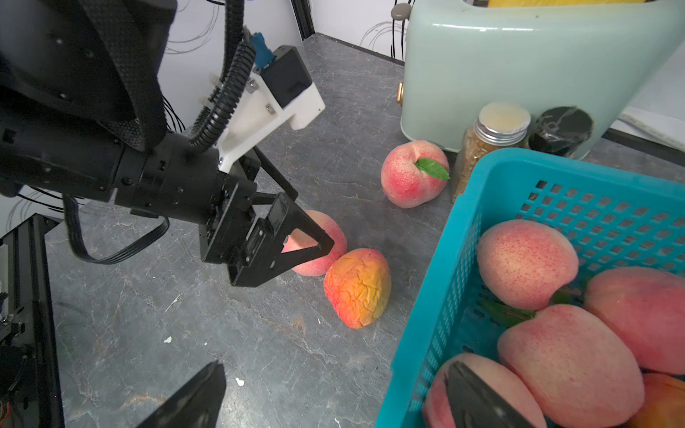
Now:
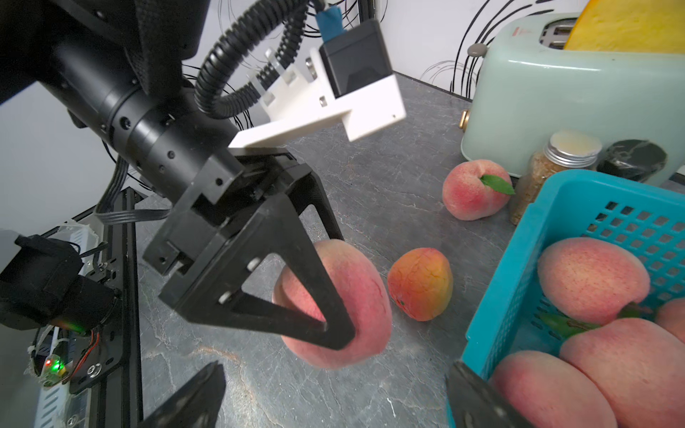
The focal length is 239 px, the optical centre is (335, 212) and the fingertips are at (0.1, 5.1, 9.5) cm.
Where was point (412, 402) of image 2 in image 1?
[360, 418]
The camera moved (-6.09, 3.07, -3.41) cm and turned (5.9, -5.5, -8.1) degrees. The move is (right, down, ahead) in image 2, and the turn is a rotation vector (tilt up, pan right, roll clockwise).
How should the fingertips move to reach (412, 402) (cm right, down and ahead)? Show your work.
Match in image 1: (360, 418)
Lens distortion: small
Without the rotation = (360, 418) rotated by (-5.9, 5.5, 8.1) degrees = (353, 471)
Shift in y = 471 - 402 = 69 px
Pixels from centre = 471 - 212 = 259 px
Depth = (focal length · move down - pixels from centre · move ahead) / shift = (239 · 3.07 - 259 · (-3.41)) / 69 = (733.73 - (-883.19)) / 69 = 1616.92 / 69 = 23.4 cm
Right of the camera ≈ 7.6 cm
Down from the camera ≈ 17.3 cm
From the fingertips = (right, down, depth) - fingertips = (7.6, 17.3, 23.4) - (0.1, 5.1, 9.5) = (7.5, 12.2, 13.9) cm
Is that point where the fingertips would close? no
